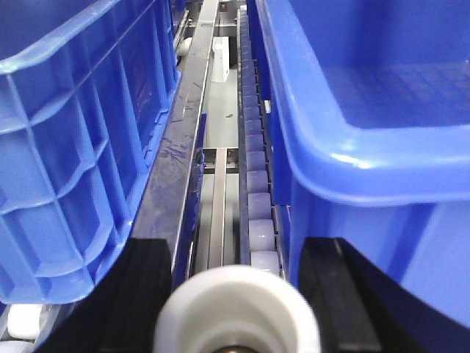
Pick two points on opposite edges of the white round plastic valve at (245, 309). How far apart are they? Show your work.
Actual size ≈ 3.6 cm
Endpoints: (162, 309), (311, 309)
Size in the image = 311 - 162 = 149 px
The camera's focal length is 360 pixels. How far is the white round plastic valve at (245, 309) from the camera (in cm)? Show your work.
Depth = focal length * actual size / size in the image = 360 * 3.6 / 149 = 8.7 cm
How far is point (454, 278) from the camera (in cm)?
15.7
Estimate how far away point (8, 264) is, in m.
0.234
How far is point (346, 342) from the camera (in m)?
0.070
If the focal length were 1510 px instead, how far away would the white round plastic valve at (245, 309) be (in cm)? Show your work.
Depth = focal length * actual size / size in the image = 1510 * 3.6 / 149 = 36.5 cm
